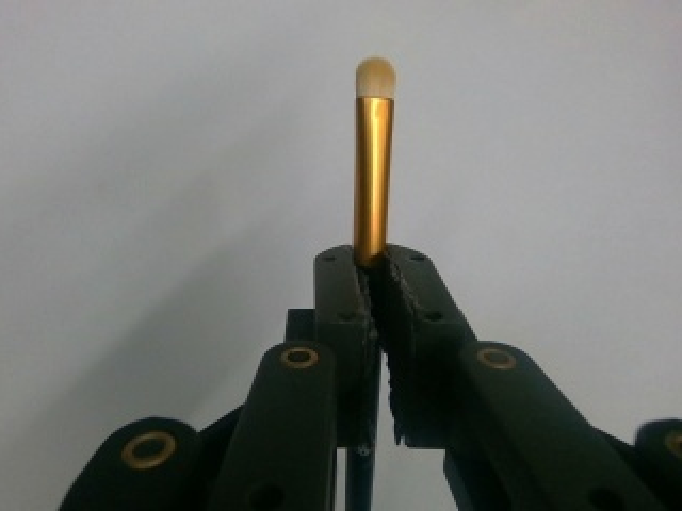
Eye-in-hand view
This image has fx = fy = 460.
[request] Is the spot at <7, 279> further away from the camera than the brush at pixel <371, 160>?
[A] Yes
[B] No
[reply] A
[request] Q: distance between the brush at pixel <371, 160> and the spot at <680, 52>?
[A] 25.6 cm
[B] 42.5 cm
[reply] A
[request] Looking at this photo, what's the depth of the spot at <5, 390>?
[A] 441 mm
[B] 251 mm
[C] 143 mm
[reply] C
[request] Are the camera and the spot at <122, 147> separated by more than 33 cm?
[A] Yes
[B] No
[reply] B
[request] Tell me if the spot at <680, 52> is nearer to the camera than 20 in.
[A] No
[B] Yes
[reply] B
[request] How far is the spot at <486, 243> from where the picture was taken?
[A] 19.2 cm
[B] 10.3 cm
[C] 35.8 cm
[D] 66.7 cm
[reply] A
